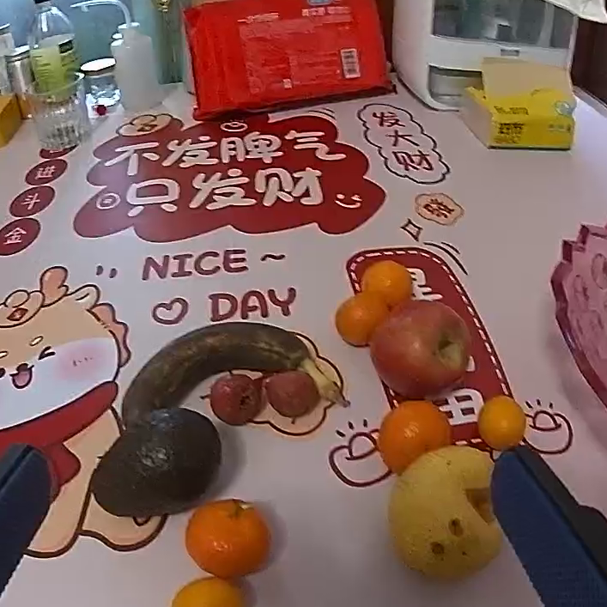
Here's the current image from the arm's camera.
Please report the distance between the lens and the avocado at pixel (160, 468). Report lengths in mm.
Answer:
272 millimetres
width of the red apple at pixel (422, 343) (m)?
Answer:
0.064 metres
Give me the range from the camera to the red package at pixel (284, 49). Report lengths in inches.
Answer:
25.2 inches
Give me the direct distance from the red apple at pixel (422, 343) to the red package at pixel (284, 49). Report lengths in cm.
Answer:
48.8 centimetres
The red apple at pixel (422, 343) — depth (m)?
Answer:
0.315 metres
